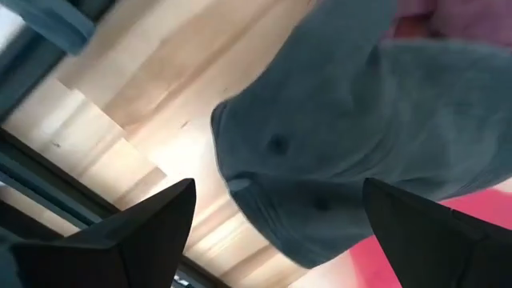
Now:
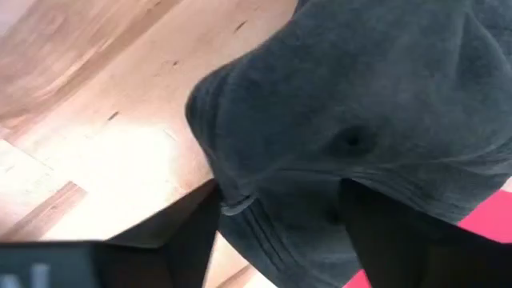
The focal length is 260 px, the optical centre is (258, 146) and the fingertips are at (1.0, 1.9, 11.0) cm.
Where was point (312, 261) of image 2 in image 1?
[304, 237]
